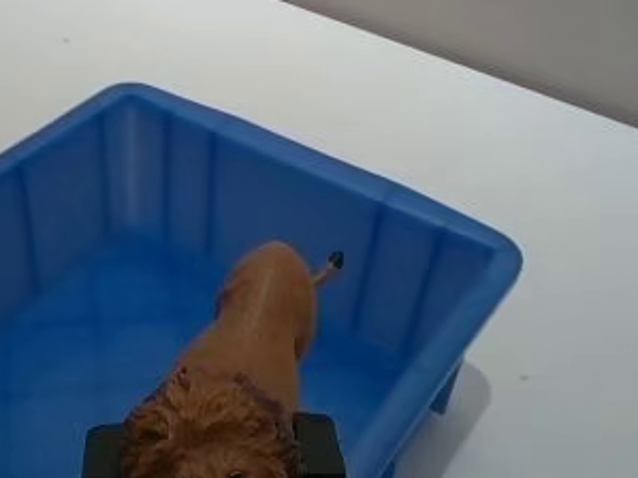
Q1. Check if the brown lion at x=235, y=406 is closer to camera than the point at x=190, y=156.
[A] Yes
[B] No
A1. A

